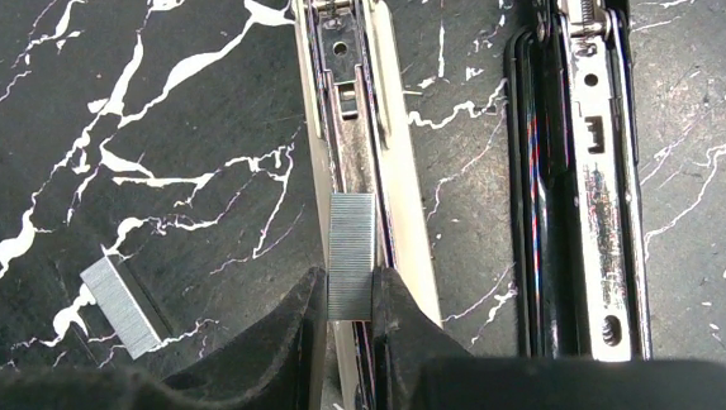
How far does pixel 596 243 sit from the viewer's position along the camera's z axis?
0.152m

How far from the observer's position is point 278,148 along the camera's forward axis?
192 millimetres

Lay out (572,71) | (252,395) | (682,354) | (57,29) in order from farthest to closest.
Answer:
(57,29)
(682,354)
(572,71)
(252,395)

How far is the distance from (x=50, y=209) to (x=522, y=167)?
0.551 ft

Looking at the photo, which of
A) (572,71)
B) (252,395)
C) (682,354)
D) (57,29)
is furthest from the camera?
(57,29)

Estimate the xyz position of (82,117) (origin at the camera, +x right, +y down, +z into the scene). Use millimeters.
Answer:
(-101, -32, 200)

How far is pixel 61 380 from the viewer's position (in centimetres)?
3.4

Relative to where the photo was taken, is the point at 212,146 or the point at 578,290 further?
the point at 212,146

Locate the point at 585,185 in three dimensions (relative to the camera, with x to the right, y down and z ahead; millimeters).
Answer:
(62, -5, 152)

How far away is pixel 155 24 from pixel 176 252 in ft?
0.267

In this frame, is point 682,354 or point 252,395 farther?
point 682,354

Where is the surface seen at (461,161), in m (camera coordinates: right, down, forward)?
(0.033, -0.015, 0.185)

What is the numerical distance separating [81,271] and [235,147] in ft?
0.238

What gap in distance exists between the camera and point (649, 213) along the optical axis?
0.177 meters

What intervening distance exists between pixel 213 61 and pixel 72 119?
5.6 cm

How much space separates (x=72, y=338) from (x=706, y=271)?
22.1 centimetres

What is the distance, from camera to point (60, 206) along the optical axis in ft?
0.660

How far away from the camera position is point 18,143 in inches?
8.00

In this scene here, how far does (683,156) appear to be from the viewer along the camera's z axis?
0.579ft

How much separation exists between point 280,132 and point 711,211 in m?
0.146

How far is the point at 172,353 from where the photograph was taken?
0.641 ft

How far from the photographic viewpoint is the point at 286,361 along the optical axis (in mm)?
83
